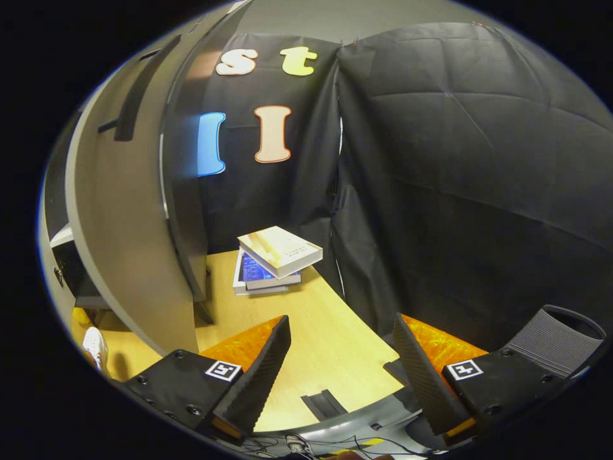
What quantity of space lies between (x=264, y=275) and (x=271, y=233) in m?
0.198

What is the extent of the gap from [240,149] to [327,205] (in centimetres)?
48.1

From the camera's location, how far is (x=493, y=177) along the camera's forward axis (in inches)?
12.97

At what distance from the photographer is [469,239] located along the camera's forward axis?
42.7 centimetres

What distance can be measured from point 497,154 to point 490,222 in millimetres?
207

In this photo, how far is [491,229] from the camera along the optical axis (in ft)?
1.191

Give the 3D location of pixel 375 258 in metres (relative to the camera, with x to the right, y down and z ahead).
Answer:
(0.299, 0.143, 0.849)

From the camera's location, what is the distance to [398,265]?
0.690 metres

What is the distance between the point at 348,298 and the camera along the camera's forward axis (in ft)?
3.226

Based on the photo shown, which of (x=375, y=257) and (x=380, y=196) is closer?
(x=380, y=196)

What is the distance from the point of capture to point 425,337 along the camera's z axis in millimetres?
90

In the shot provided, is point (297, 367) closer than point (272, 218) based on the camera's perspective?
Yes

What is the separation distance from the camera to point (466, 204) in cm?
41.7

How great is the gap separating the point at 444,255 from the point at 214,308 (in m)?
0.707

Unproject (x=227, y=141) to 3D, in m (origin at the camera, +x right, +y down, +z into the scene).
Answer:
(-0.324, -0.388, 0.692)

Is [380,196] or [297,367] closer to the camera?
[297,367]

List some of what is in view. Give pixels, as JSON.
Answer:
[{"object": "held shoe", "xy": [95, 348]}]

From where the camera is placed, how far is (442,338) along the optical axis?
8.4 centimetres
